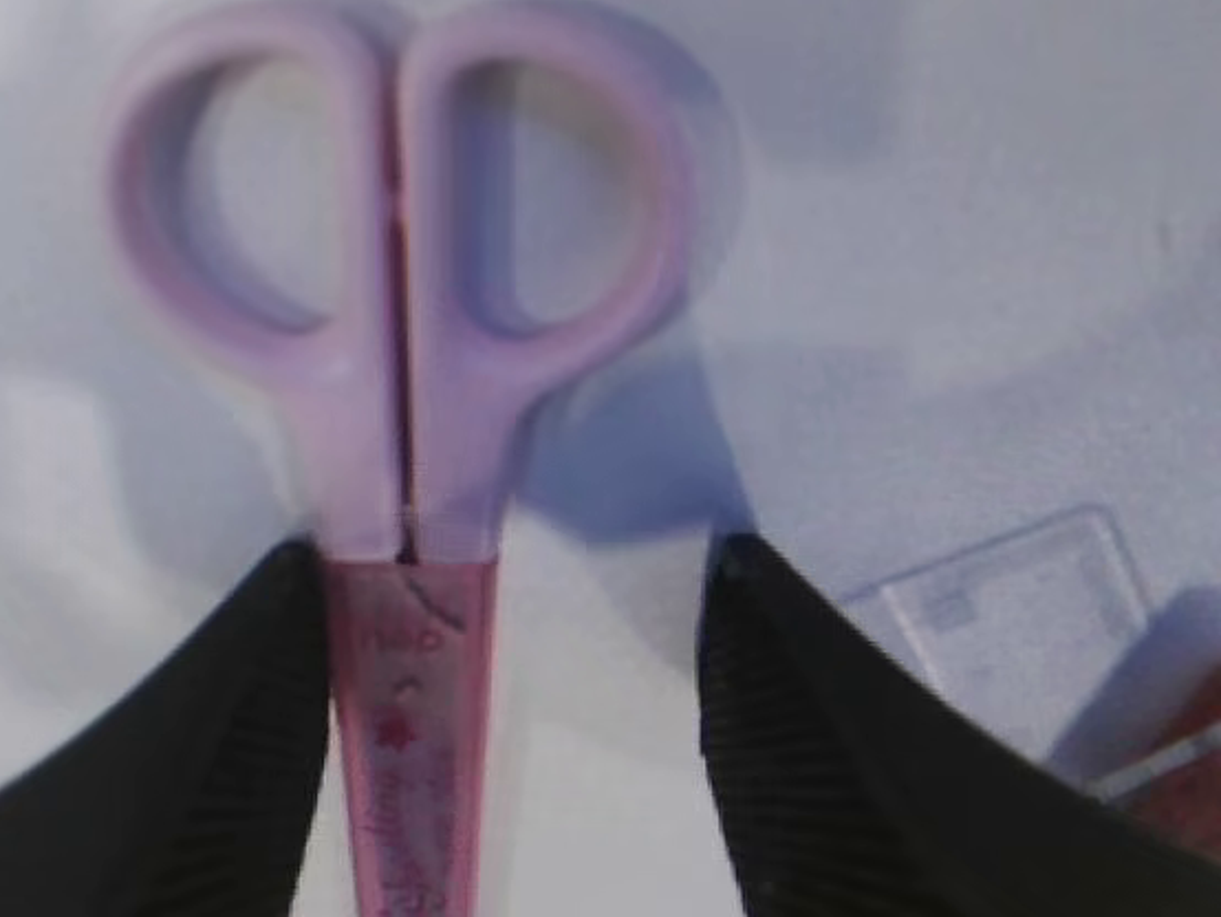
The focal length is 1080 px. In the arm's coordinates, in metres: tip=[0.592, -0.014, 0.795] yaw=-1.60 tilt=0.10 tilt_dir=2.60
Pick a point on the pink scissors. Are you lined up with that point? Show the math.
Pink scissors: pixel (400, 320)
Where the gripper would land: (509, 572)
Offset right in the picture ≈ -0.011 m
Offset up in the picture ≈ 0.032 m
Picture right, in the arm's axes = (cos(yaw), sin(yaw)) = (cos(-1.60), sin(-1.60)) = (-0.029, -1.000)
Picture up, in the arm's axes = (-sin(yaw), cos(yaw)) = (1.000, -0.029)
Move = offset right × picture right + offset up × picture up = -0.011 × (-0.029, -1.000) + 0.032 × (1.000, -0.029) = (0.032, 0.010) m
Goal = tip + move = (0.592, -0.014) + (0.032, 0.010) = (0.624, -0.004) m
Length of the move = √(0.032² + 0.010²) = 0.034 m
Lined up (within 0.02 m)? 0.034 ≥ 0.02, so no
